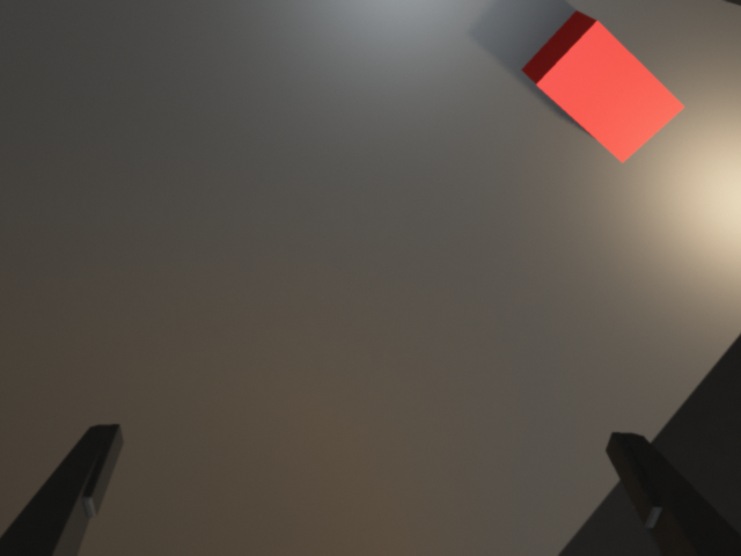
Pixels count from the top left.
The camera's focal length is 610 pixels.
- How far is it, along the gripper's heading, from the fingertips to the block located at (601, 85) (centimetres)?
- 19.8 centimeters
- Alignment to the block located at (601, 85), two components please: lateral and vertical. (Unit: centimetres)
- right: 11.9 centimeters, up: 2.2 centimeters
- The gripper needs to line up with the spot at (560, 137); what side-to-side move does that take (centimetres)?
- right: 11.7 centimeters
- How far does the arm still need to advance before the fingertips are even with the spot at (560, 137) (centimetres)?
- 22.6 centimeters
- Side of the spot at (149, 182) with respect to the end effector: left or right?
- left
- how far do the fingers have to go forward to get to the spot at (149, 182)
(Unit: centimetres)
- 23.0 centimeters
